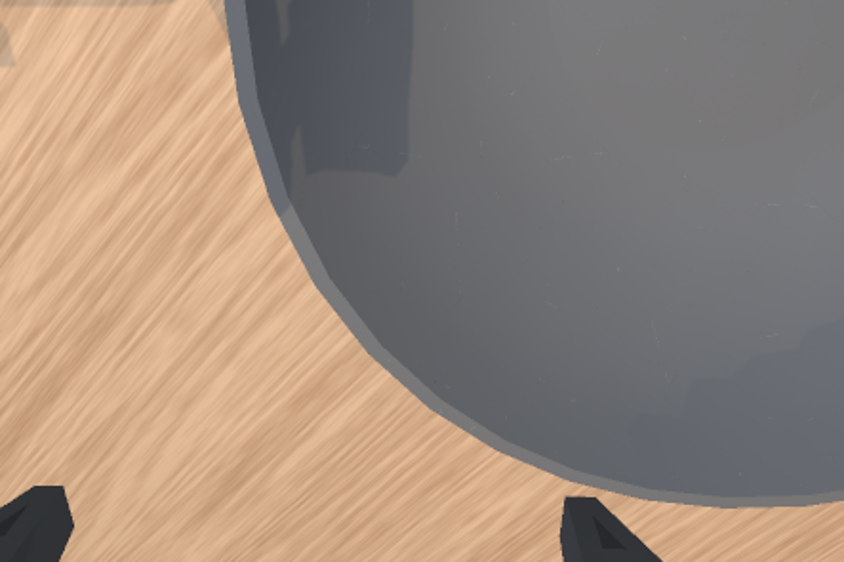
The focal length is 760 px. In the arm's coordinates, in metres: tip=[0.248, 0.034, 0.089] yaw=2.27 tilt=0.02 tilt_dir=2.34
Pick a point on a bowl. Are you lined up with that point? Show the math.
Bowl: pixel (740, 130)
Going straight down, the gripper lands at: (355, 223)
Error right in the image ≈ 0.089 m
Error up in the image ≈ 0.027 m
Image right, in the arm's axes = (cos(yaw), sin(yaw)) = (cos(2.27), sin(2.27)) = (-0.644, 0.765)
Image up, in the arm's axes = (-sin(yaw), cos(yaw)) = (-0.765, -0.644)
Move = error right · image right + error up · image up = 0.089 · (-0.644, 0.765) + 0.027 · (-0.765, -0.644) = (-0.078, 0.051) m
New position = tip + move = (0.248, 0.034) + (-0.078, 0.051) = (0.170, 0.085) m
Length of the move = √((-0.078)² + 0.051²) = 0.093 m
Lined up (within 0.02 m)? 0.093 ≥ 0.02, so no
